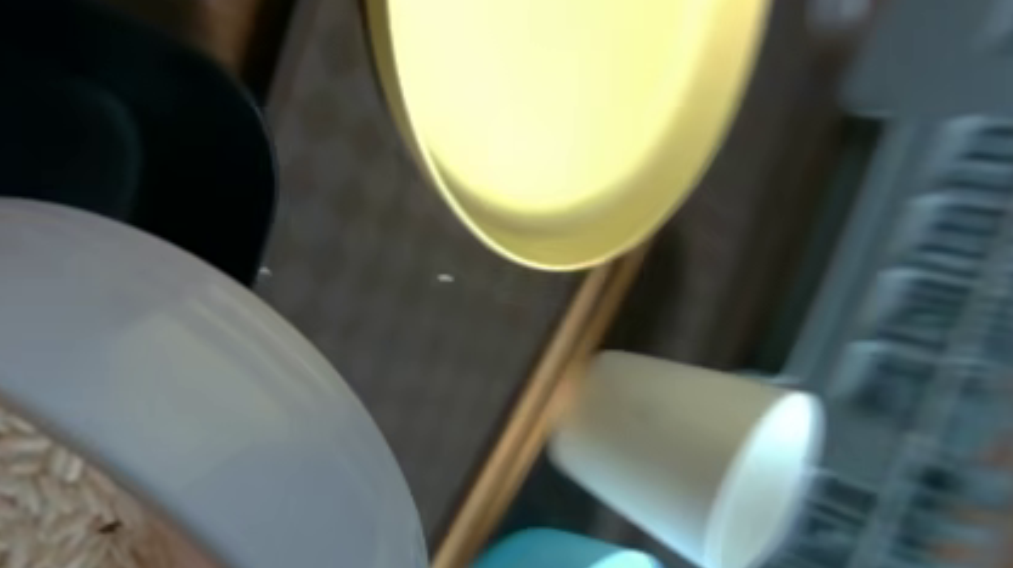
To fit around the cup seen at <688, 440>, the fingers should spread 0.065 m.
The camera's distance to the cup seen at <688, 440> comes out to 0.281 m.
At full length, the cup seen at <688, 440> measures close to 0.099 m.
